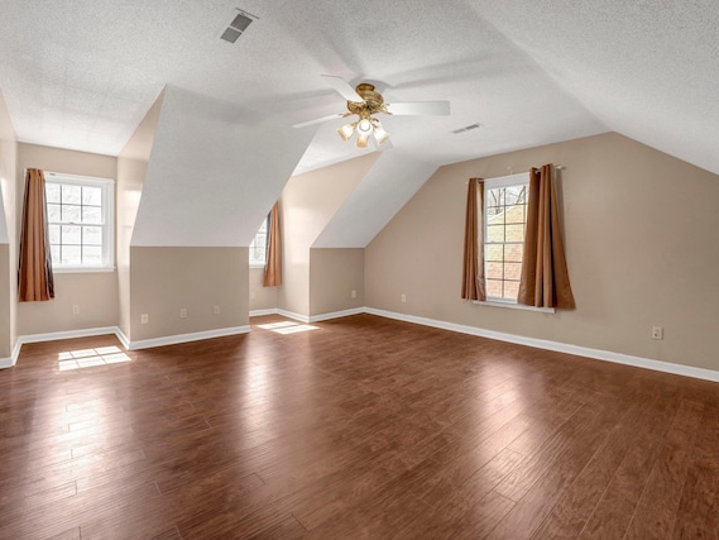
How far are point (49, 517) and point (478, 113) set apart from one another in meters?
4.18

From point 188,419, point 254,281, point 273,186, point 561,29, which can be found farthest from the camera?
point 254,281

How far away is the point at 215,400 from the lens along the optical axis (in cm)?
300

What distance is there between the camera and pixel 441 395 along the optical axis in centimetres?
312

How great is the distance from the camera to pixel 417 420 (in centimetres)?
266

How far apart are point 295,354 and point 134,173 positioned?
2.81 metres

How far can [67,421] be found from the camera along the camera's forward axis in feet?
8.63

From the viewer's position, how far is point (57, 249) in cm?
493

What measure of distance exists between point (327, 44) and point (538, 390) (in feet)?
10.7

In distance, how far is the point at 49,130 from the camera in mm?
4115

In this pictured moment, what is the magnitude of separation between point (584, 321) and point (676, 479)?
250 centimetres

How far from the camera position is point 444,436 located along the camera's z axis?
7.96ft

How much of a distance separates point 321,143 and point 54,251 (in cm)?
393

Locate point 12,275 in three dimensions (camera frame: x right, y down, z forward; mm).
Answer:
(-3861, 57, 4005)

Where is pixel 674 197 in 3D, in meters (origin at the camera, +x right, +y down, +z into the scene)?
(3.20, -0.73, 3.63)

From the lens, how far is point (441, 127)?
13.0 ft

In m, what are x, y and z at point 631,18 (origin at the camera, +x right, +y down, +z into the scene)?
(1.09, -1.01, 1.44)

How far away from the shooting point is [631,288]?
3.89m

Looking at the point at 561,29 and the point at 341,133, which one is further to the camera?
the point at 341,133

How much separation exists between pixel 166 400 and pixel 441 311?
405 cm

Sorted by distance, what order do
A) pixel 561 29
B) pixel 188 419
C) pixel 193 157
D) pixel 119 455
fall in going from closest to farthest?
pixel 561 29 < pixel 119 455 < pixel 188 419 < pixel 193 157

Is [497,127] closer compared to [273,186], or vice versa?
[497,127]

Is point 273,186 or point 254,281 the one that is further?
point 254,281
